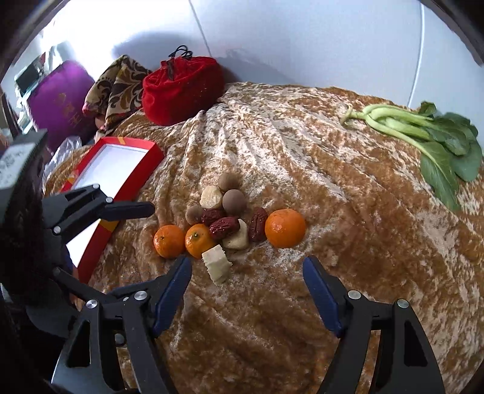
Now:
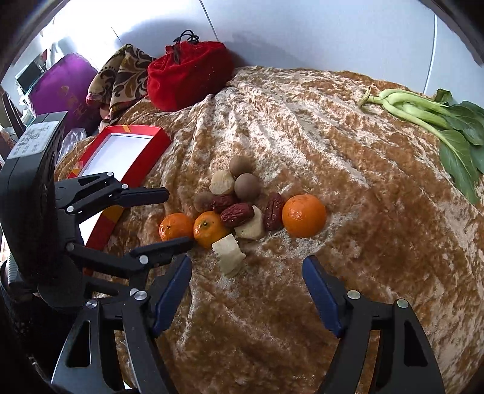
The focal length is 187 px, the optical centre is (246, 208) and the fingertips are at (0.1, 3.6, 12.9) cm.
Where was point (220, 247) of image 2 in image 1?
[209, 257]
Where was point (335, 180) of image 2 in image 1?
[315, 195]
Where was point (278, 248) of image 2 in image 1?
[262, 257]
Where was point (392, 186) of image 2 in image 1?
[369, 199]
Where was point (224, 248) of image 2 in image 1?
[213, 257]
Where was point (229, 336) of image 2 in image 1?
[218, 337]
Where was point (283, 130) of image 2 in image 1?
[268, 148]
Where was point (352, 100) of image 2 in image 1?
[336, 117]
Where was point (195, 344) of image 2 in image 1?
[187, 345]
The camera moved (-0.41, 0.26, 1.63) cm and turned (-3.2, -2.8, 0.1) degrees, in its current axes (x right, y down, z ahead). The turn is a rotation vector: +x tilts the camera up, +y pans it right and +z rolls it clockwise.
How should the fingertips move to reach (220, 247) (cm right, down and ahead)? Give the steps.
Match in image 1: (209, 257)
Lens distortion: small
Corrected for the turn = (209, 257) rotated by (3.2, 2.8, -0.1) degrees = (219, 246)
Disparity in x = 219 - 220 = -1 px, too small to triangulate
Depth by eye ~ 13.8 cm
Right of the camera = (x - centre x) * depth / focal length = (220 - 246) * 13.8 / 187 = -1.9 cm
Down from the camera = (y - centre y) * depth / focal length = (247 - 208) * 13.8 / 187 = 2.9 cm
Offset = (right, down, depth) - fingertips = (-1.9, 2.9, 13.8) - (0.1, 3.6, 12.9) = (-2.0, -0.7, 0.9) cm
Between the fingers? maybe
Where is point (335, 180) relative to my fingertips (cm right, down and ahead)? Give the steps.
Match in image 1: (315, 195)
Lens distortion: small
Corrected for the turn = (315, 195) rotated by (3.2, 2.8, -0.1) degrees = (326, 184)
Disparity in x = 326 - 335 = -9 px, too small to triangulate
Depth by eye ~ 14.9 cm
Right of the camera ~ 7.8 cm
Down from the camera ~ -2.4 cm
Offset = (right, down, depth) - fingertips = (7.8, -2.4, 14.9) - (0.1, 3.6, 12.9) = (7.7, -6.0, 2.0) cm
Between the fingers? no
